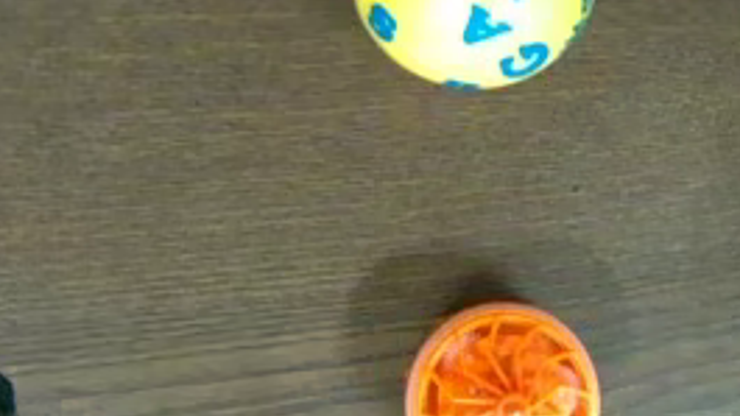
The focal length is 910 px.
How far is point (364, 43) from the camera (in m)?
0.27
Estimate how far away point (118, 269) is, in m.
0.26
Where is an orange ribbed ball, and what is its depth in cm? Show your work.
Location: (504, 403)
Opposite edges: (406, 403), (598, 403)
Size in pixels = 598 - 406 = 192 px
True size ~ 5.1 cm
Depth = focal length * true size / size in pixels = 910 * 5.1 / 192 = 24.2 cm
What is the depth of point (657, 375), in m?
0.27
